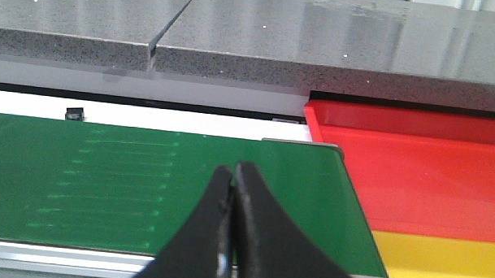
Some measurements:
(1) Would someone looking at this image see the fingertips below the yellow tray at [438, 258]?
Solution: No.
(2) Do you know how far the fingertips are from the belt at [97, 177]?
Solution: ~22.2 cm.
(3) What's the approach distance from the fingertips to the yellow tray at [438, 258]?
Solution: ~17.1 cm.
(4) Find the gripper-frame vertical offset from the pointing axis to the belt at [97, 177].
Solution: Down 10.3 cm.
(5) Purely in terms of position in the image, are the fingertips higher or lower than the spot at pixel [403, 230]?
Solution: Higher.
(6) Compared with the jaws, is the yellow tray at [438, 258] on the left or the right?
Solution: Right.
